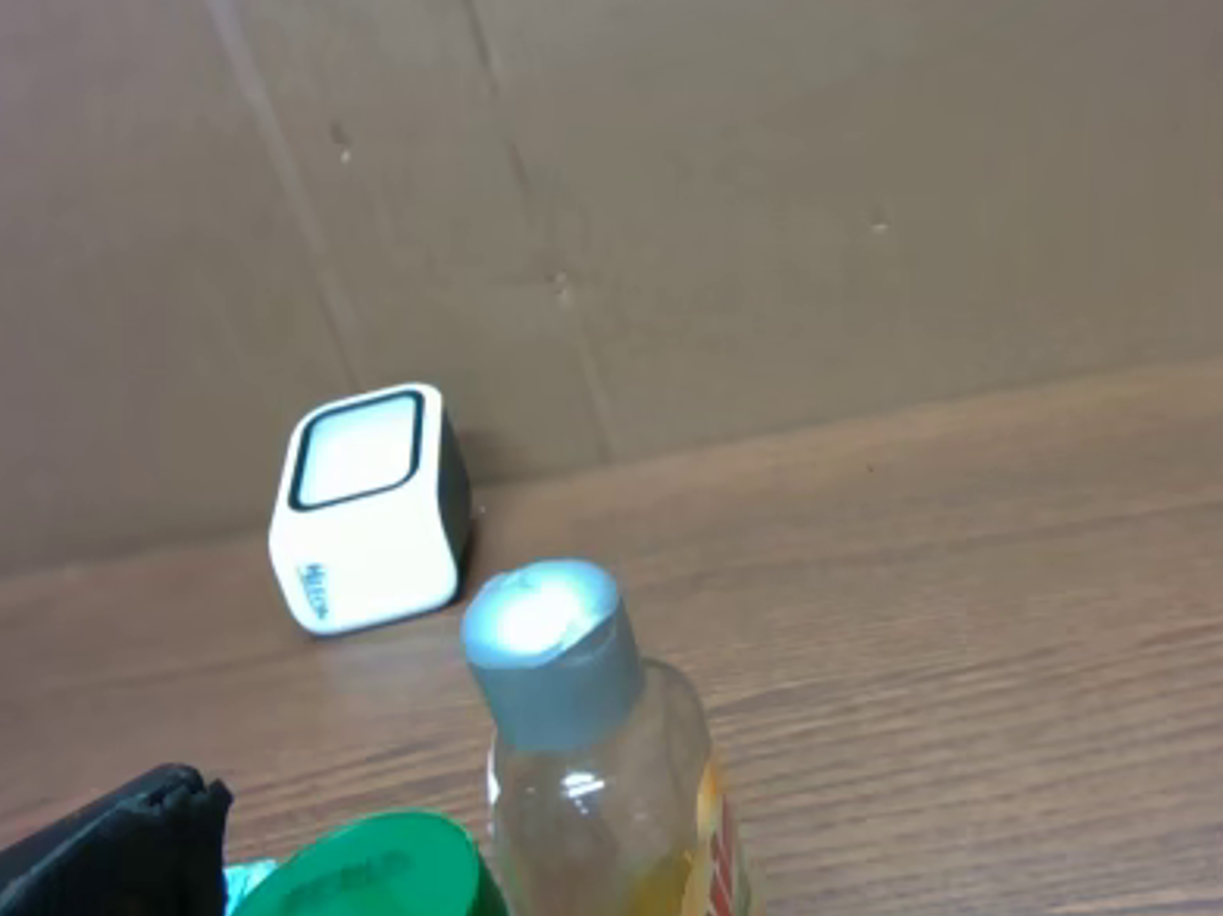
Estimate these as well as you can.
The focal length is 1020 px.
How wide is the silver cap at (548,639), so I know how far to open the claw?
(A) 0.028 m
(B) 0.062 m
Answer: (A) 0.028 m
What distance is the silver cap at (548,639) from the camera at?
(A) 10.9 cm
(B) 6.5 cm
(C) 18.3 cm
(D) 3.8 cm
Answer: (C) 18.3 cm
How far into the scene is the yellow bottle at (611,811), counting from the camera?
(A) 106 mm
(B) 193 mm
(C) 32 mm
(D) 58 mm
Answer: (B) 193 mm
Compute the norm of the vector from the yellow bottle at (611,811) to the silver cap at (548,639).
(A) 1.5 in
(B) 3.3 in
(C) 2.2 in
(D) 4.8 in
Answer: (A) 1.5 in
